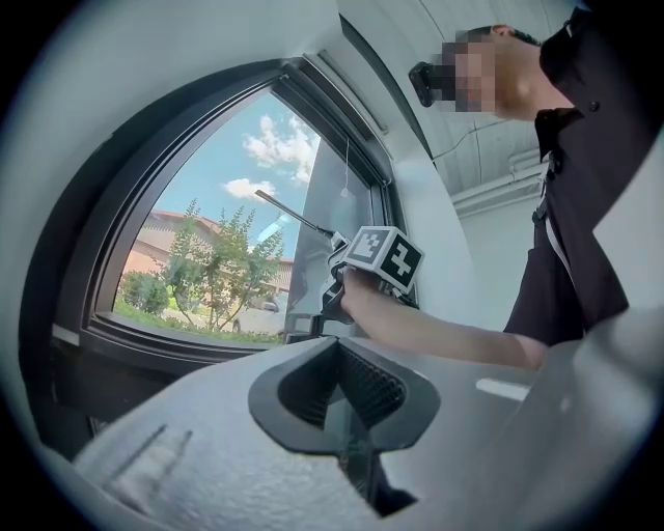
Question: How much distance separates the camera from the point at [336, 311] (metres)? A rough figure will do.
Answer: ~0.26 metres

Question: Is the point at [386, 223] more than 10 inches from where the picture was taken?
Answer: Yep

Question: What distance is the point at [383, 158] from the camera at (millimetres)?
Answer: ~879 millimetres

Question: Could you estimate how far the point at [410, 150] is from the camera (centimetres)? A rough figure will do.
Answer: ~79 centimetres

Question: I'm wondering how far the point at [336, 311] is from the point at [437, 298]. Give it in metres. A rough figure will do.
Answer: ~0.43 metres

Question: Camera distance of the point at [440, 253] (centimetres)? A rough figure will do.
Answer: ~54 centimetres

